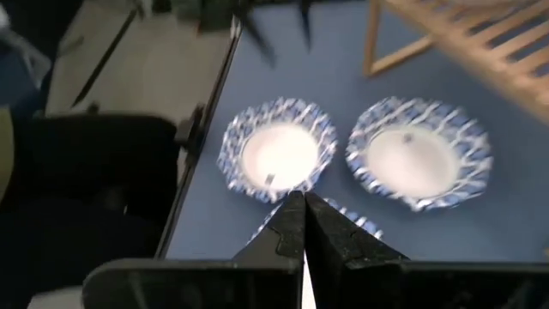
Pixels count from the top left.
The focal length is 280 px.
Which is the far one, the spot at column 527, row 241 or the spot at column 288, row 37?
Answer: spot at column 288, row 37
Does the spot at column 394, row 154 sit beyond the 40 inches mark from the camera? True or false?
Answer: False.
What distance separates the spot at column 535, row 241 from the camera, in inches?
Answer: 12.9
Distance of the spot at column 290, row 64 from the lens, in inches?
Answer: 23.7
